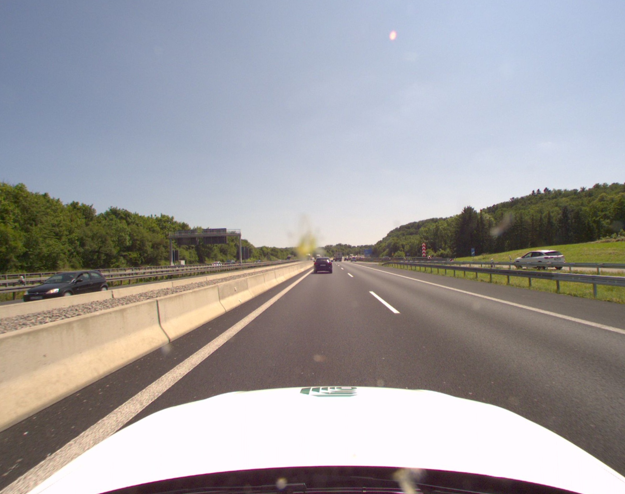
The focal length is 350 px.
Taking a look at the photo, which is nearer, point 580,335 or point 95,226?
point 580,335

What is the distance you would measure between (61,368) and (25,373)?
422mm

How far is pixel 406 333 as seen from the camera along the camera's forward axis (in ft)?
22.0

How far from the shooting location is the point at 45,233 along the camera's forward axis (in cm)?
4871

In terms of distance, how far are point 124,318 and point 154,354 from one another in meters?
0.75

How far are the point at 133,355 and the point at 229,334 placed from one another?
1.99m

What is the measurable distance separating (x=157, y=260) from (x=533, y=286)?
79959 millimetres

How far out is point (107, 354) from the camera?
192 inches

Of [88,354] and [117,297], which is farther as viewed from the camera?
[117,297]

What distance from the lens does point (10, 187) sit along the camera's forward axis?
5263 cm

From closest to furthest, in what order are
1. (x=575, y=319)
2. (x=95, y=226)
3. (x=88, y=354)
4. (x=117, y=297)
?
1. (x=88, y=354)
2. (x=575, y=319)
3. (x=117, y=297)
4. (x=95, y=226)

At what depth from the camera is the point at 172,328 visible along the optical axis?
267 inches

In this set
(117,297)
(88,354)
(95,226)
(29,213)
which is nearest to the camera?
(88,354)

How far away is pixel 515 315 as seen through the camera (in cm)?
840

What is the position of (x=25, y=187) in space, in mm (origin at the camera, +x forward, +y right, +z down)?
(52459, -41785, -8480)

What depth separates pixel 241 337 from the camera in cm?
662

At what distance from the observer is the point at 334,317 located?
8.64 metres

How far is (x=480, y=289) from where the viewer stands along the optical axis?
15.1 m

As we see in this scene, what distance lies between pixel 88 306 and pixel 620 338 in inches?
405

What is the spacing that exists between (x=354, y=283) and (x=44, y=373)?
16650 mm

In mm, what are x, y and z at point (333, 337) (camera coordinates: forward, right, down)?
(6506, 417, 1700)

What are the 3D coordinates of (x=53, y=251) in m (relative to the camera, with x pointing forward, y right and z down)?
(50.46, -36.51, 0.66)
